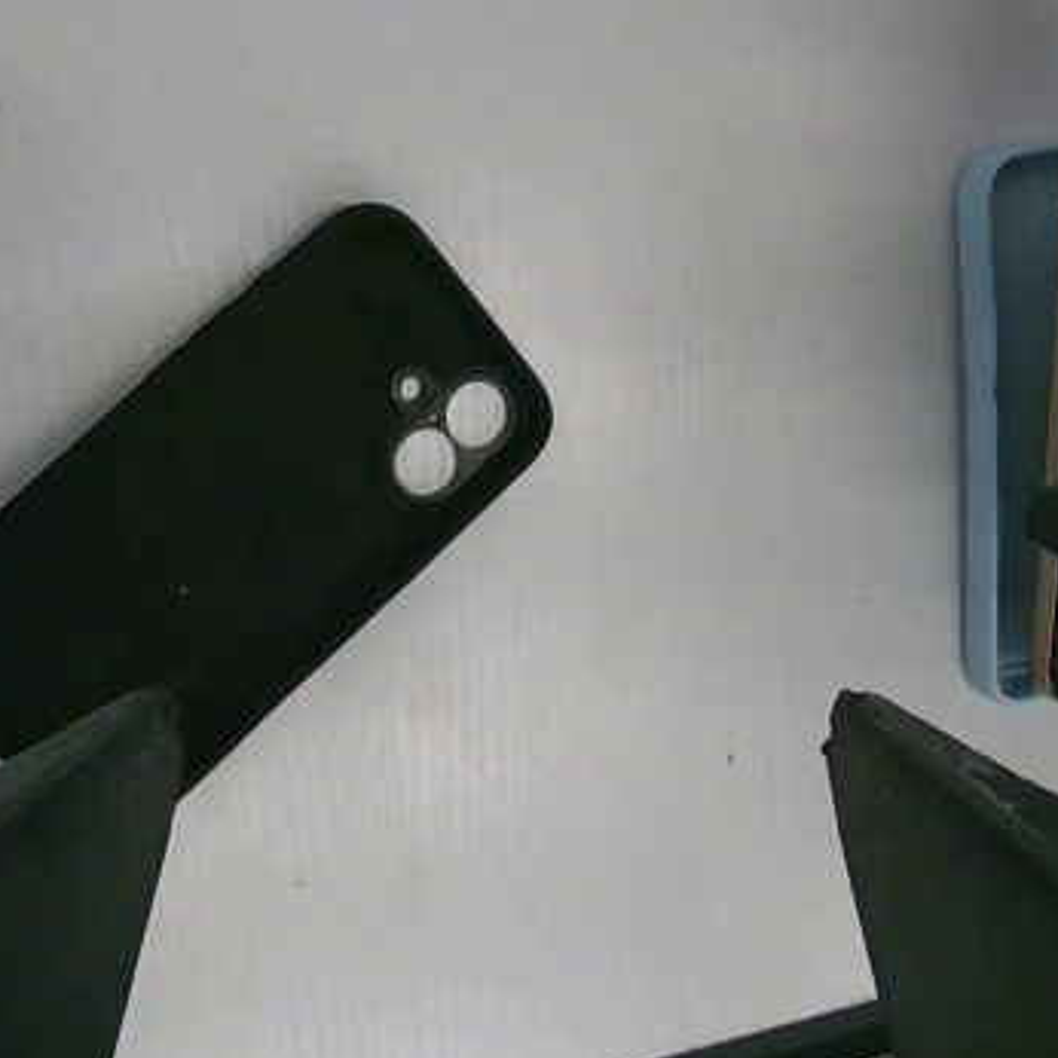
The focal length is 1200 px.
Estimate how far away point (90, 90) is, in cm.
25.3
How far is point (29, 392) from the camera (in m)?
0.26
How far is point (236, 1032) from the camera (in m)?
0.31
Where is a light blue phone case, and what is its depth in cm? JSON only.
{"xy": [1001, 411], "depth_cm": 34.9}
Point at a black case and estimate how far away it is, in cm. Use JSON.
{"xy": [218, 515], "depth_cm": 27.8}
